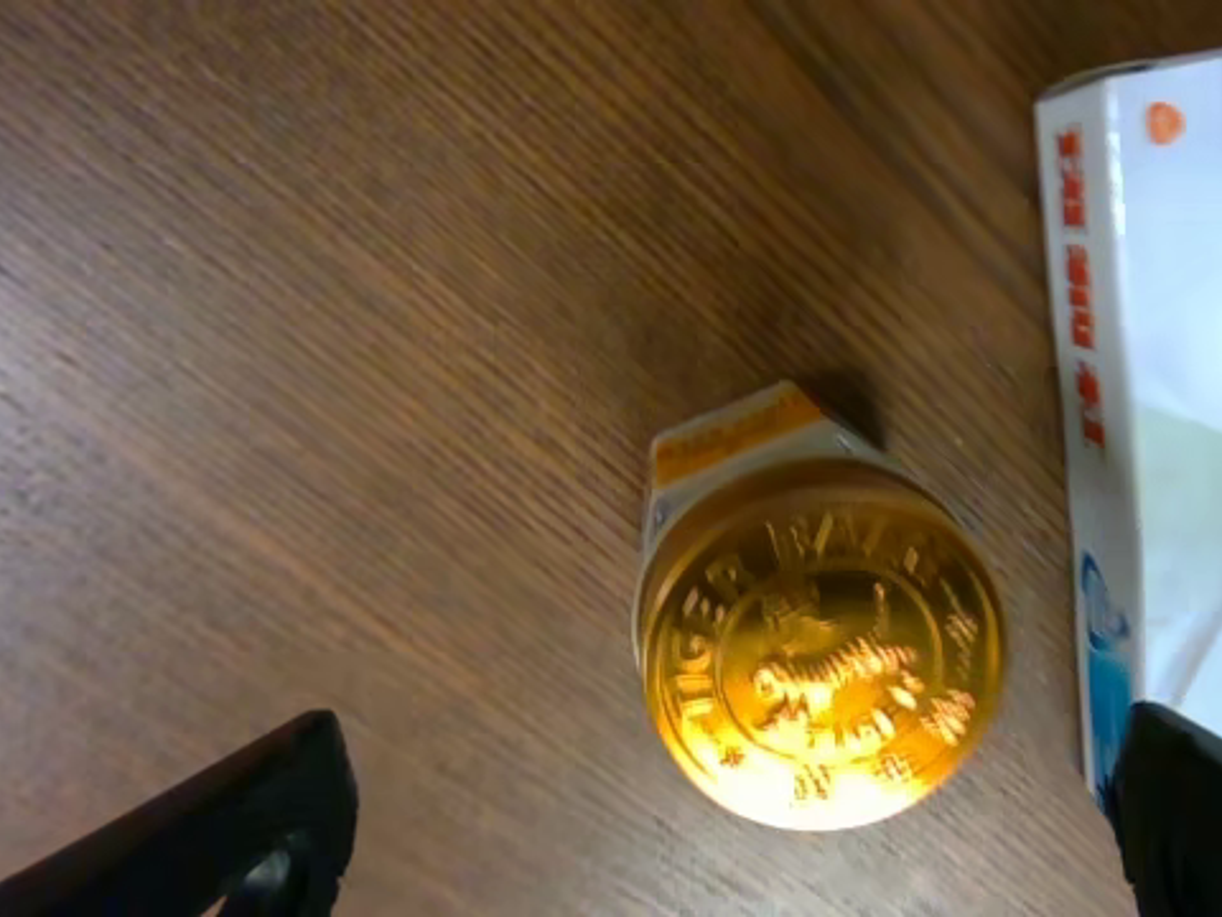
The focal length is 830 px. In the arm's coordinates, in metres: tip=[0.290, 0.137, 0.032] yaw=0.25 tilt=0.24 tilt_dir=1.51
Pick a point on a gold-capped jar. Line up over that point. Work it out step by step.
Gold-capped jar: pixel (821, 640)
Spot straight below the gripper: (730, 753)
Gap right in the image: about 0.008 m
Gap up in the image: about 0.019 m
Image right, in the arm's axes = (cos(yaw), sin(yaw)) = (cos(0.25), sin(0.25)) = (0.969, 0.247)
Image up, in the arm's axes = (-sin(yaw), cos(yaw)) = (-0.247, 0.969)
Move = gap right * image right + gap up * image up = 0.008 * (0.969, 0.247) + 0.019 * (-0.247, 0.969) = (0.003, 0.020) m
Goal = tip + move = (0.290, 0.137) + (0.003, 0.020) = (0.293, 0.157) m
Distance to move = sqrt(0.003^2 + 0.020^2) = 0.02022 m
Already lined up (within 0.02 m)? 0.02022 >= 0.02, so no
